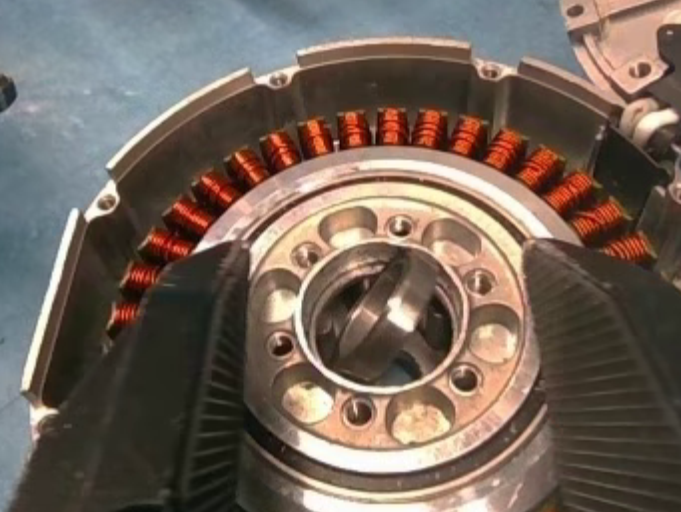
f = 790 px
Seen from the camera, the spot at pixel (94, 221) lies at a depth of 0.12 meters.
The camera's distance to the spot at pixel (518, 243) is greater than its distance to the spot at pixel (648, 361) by 0.04 meters.
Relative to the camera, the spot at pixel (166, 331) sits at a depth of 0.09 meters.
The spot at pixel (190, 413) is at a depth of 0.07 meters.
